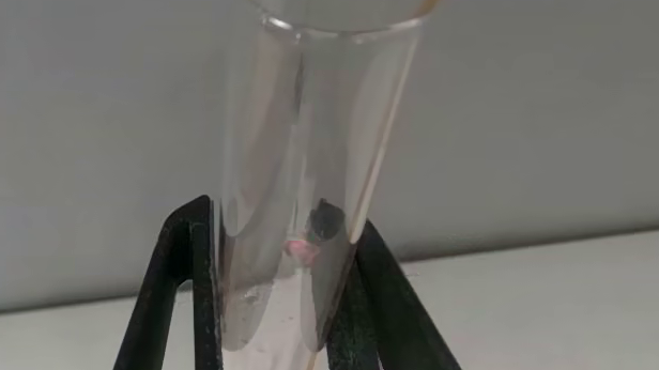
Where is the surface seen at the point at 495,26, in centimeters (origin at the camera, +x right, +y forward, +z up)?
(7.8, 36.0, 7.6)

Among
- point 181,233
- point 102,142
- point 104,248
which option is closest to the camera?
point 181,233

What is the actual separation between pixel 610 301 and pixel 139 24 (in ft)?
1.257

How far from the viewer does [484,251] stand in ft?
1.761

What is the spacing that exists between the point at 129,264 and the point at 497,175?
0.805ft

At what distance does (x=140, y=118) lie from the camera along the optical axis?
1.134 feet

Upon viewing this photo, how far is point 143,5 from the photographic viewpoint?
0.963ft

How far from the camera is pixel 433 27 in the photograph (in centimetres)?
34.8

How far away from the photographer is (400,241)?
0.504 metres

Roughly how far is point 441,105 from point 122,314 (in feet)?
0.825

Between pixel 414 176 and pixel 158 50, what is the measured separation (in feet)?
0.634

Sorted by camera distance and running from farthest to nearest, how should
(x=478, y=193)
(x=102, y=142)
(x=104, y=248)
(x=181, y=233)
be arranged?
(x=478, y=193) → (x=104, y=248) → (x=102, y=142) → (x=181, y=233)

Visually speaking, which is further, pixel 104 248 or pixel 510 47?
pixel 104 248

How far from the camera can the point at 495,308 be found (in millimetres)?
502

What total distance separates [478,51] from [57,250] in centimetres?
27.0

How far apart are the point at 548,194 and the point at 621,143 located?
54 millimetres

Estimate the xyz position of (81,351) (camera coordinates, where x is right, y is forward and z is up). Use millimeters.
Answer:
(-168, 443, -113)

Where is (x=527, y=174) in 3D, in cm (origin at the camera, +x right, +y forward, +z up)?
(12.4, 47.3, 0.5)

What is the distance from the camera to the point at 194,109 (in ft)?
1.155

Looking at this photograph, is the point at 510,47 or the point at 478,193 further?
the point at 478,193

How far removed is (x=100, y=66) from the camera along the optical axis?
0.312 metres

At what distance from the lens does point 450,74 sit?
37.8cm
